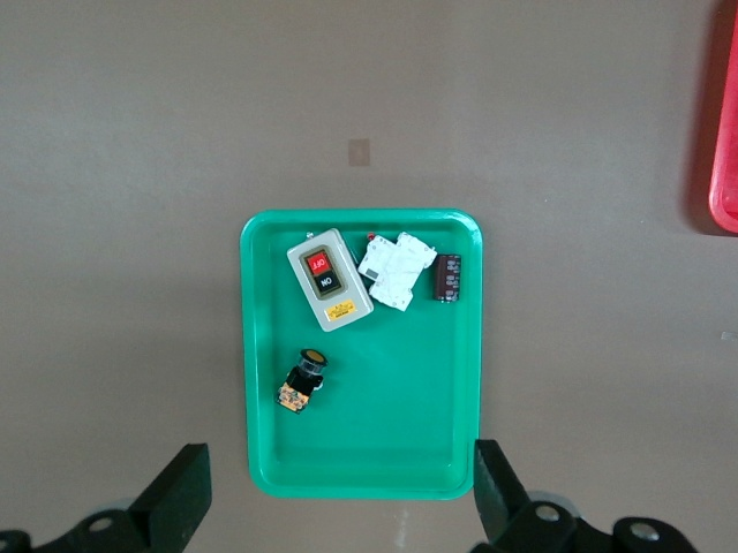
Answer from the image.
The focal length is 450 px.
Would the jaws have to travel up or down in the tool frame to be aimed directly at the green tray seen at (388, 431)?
Down

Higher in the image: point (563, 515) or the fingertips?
The fingertips

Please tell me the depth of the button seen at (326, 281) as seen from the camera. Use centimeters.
46.1 centimetres

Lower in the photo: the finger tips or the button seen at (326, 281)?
The finger tips

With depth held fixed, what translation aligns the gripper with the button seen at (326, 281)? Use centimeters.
Left by 3.7 centimetres; up by 3.6 centimetres

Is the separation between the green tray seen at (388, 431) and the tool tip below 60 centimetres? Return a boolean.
True

